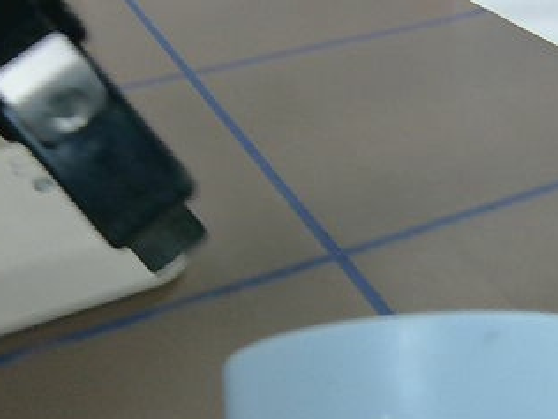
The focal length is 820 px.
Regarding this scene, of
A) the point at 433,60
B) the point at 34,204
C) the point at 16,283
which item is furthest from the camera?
the point at 433,60

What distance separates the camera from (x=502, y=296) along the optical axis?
55.9 cm

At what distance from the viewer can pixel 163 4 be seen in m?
1.155

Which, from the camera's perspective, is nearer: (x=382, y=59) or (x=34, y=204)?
(x=34, y=204)

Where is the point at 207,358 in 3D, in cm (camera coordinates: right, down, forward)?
(-4.6, 9.7, 53.7)

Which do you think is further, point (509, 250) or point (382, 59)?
point (382, 59)

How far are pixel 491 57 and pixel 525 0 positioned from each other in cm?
52.1

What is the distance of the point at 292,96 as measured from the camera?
34.29 inches

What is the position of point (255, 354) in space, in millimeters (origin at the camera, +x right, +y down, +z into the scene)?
(-4, 22, 126)

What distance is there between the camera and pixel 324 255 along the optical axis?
2.042 ft

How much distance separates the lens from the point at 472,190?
681mm

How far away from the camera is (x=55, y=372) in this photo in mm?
541

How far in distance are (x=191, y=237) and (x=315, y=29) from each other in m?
0.782

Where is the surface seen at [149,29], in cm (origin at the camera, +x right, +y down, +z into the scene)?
(-16.3, -22.9, 107.7)

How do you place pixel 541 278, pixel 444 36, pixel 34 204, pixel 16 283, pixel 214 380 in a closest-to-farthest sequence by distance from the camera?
pixel 214 380
pixel 541 278
pixel 16 283
pixel 34 204
pixel 444 36

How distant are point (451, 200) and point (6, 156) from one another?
0.422m

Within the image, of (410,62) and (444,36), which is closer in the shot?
(410,62)

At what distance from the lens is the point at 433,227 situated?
640 millimetres

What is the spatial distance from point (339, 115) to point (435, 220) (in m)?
0.214

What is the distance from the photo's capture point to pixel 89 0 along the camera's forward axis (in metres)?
1.192

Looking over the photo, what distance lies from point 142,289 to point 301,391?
1.650 ft

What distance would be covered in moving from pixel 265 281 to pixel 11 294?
0.184 meters

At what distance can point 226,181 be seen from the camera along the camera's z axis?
28.75 inches
